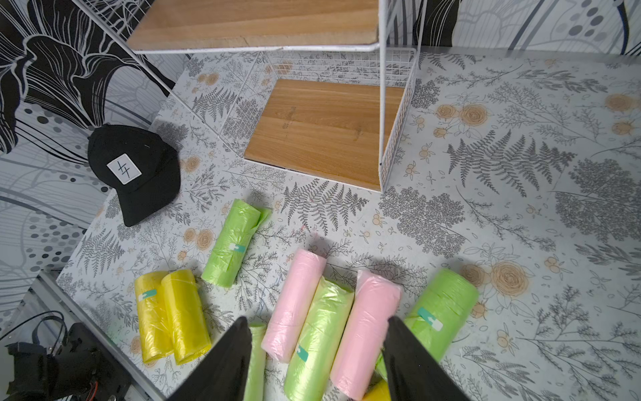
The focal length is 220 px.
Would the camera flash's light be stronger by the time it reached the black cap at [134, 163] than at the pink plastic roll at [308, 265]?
no
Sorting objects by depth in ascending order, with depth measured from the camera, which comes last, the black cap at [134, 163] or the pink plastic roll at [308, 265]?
the black cap
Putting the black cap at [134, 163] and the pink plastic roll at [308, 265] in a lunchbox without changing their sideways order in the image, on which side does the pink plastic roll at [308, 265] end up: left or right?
right
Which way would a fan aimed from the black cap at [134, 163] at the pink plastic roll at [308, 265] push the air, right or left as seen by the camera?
right
